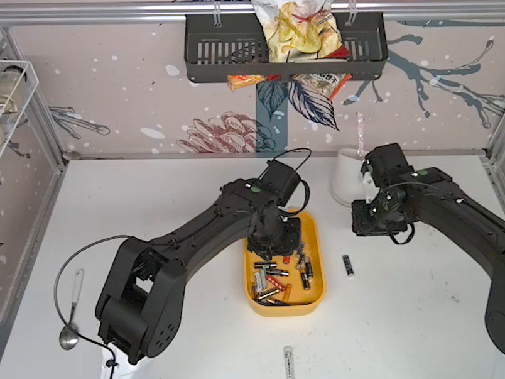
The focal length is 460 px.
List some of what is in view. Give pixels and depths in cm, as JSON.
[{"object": "black wire basket", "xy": [229, 51], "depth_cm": 108.4}]
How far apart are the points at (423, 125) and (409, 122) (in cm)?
4.0
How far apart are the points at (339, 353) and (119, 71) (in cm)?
80.6
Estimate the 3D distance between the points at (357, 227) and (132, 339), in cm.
47.4
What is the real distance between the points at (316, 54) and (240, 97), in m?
0.314
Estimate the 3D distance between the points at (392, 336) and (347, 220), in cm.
29.4
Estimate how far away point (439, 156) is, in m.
1.250
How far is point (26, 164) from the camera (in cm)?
113.5
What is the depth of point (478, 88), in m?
1.160
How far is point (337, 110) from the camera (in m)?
1.205
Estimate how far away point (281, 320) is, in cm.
92.4
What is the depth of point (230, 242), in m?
0.654
